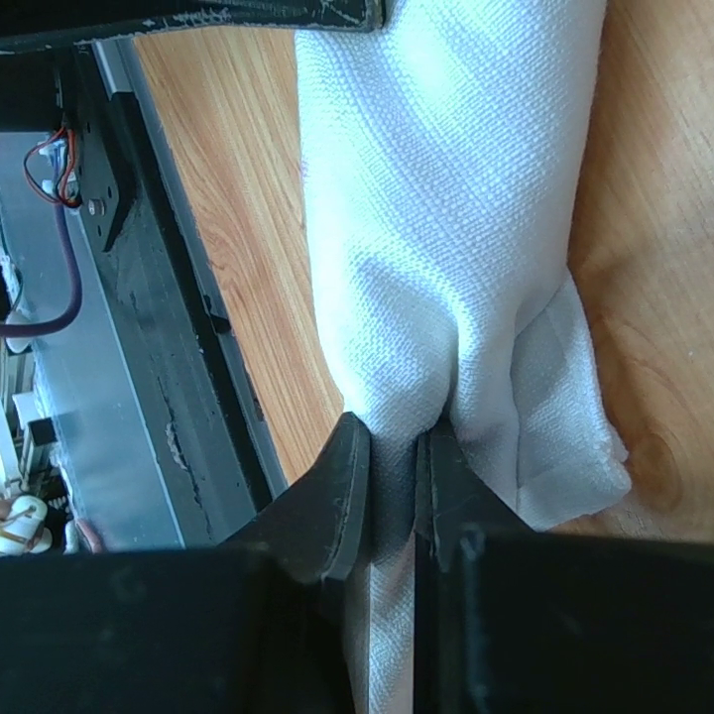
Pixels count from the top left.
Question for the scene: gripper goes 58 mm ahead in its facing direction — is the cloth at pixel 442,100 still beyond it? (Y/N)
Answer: N
